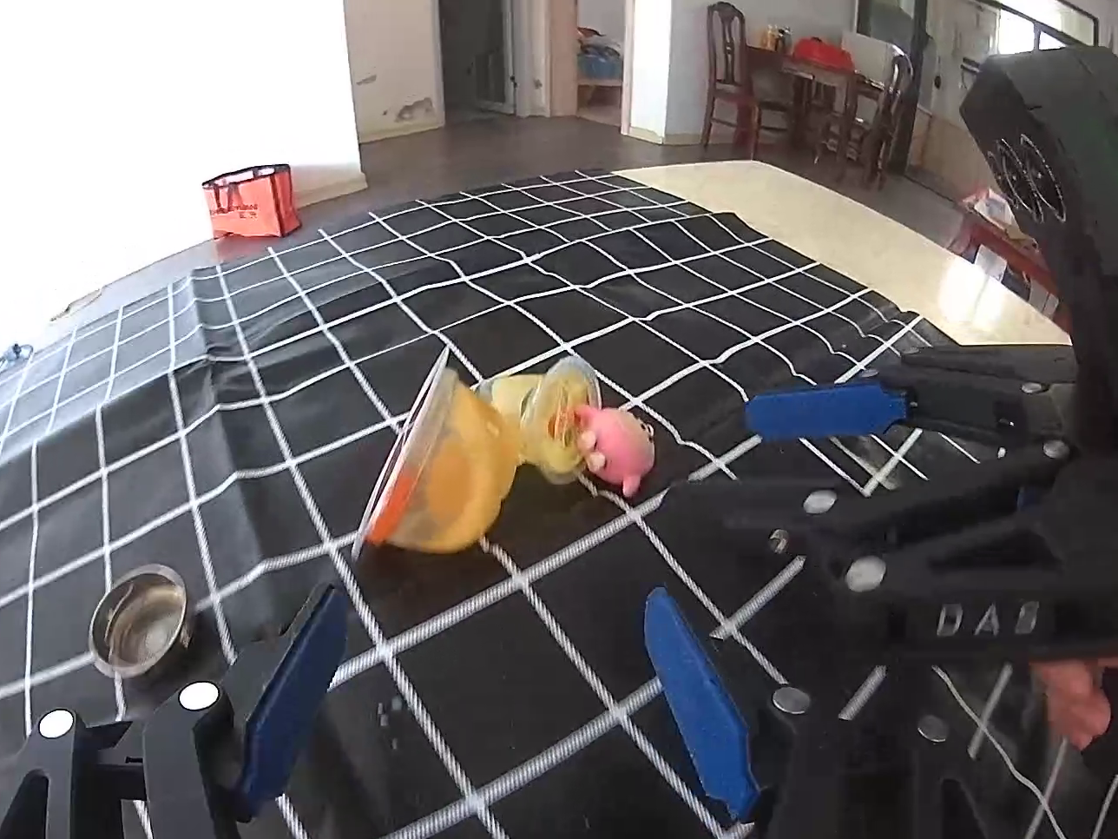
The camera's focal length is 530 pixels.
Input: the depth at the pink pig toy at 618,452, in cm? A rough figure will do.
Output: about 19 cm
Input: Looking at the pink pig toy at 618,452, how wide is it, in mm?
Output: about 32 mm
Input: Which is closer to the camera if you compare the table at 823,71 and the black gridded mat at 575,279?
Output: the black gridded mat
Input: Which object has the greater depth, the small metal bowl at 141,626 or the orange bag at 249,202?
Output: the orange bag
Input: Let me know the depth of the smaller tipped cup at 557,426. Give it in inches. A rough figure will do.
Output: about 7 in
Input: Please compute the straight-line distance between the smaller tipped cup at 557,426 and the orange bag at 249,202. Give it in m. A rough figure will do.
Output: about 1.82 m
